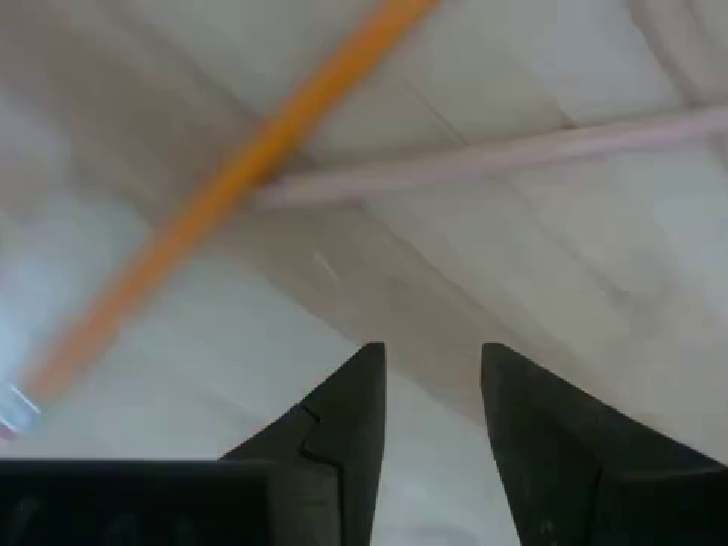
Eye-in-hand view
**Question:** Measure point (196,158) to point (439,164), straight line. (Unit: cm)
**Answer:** 6.0

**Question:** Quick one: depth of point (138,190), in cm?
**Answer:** 12.4

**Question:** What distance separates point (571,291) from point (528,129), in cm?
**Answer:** 5.2

